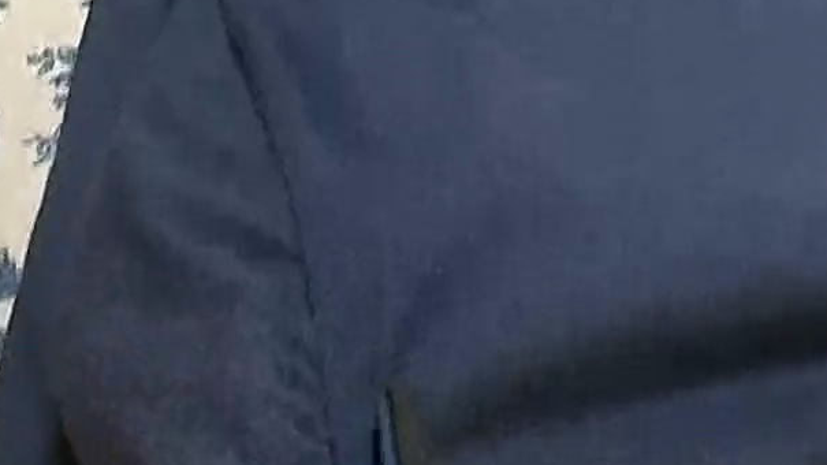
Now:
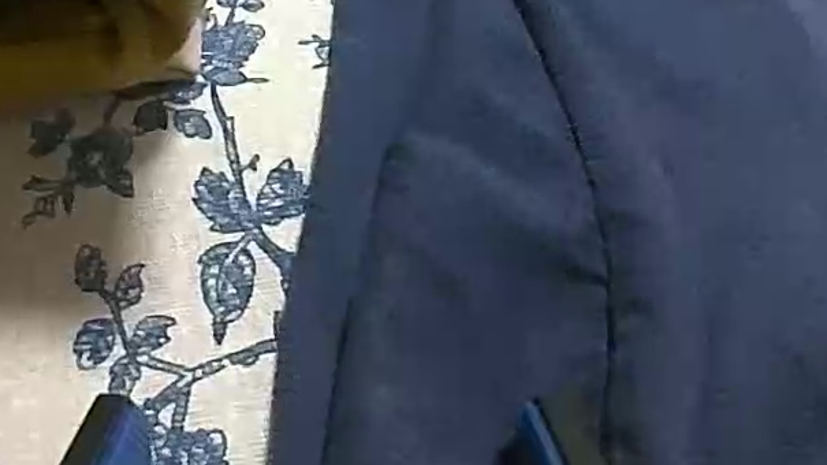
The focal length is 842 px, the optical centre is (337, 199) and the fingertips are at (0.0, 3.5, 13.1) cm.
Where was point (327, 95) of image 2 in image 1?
[46, 187]
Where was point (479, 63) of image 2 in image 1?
[195, 138]
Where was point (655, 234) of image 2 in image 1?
[358, 273]
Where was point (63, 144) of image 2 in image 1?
out of view
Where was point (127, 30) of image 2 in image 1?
out of view
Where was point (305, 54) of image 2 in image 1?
[27, 152]
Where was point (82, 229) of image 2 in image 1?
out of view
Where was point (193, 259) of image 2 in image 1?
out of view
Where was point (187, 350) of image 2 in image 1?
out of view
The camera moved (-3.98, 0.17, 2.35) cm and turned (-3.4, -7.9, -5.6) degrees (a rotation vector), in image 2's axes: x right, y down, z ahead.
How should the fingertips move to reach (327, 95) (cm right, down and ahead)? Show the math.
Same point in image 1: (46, 187)
Lens distortion: too large to triangulate
Depth by eye ≈ 17.3 cm
Right of the camera = (x - centre x) × depth / focal length = (327 - 337) × 17.3 / 842 = -0.2 cm
Down from the camera = (y - centre y) × depth / focal length = (95 - 199) × 17.3 / 842 = -2.1 cm
From the fingertips = (right, down, depth) - fingertips = (-0.2, -2.1, 17.3) - (0.0, 3.5, 13.1) = (-0.2, -5.6, 4.2) cm
Would closing now pinch that exact spot? no
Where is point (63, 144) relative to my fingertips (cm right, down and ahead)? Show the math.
Same point in image 1: out of view, so can't triangulate
Depth by eye ≈ 16.2 cm
Right of the camera ≈ -5.5 cm
Down from the camera ≈ -1.1 cm
From the fingertips = (right, down, depth) - fingertips = (-5.5, -1.1, 16.2) - (0.0, 3.5, 13.1) = (-5.5, -4.6, 3.1) cm
Would closing now pinch that exact spot? no
